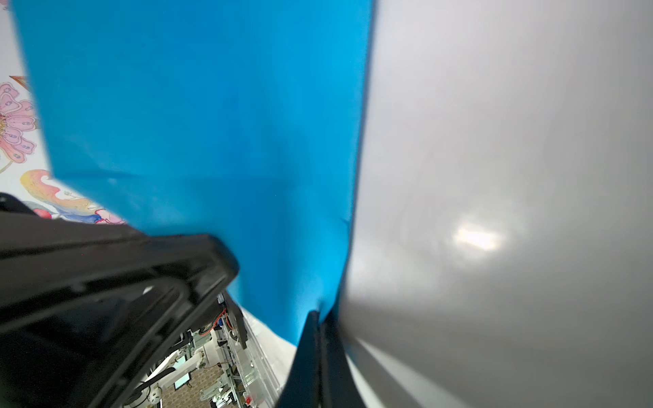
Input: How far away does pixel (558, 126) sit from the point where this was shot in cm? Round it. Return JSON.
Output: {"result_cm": 3}
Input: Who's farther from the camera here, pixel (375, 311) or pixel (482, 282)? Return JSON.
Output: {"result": "pixel (375, 311)"}
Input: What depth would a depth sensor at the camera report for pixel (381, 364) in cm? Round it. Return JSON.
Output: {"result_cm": 7}
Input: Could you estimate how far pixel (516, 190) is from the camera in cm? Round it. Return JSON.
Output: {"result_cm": 3}
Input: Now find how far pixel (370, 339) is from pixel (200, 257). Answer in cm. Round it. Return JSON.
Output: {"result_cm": 6}
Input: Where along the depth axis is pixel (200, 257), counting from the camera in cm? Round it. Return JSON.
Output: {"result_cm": 6}
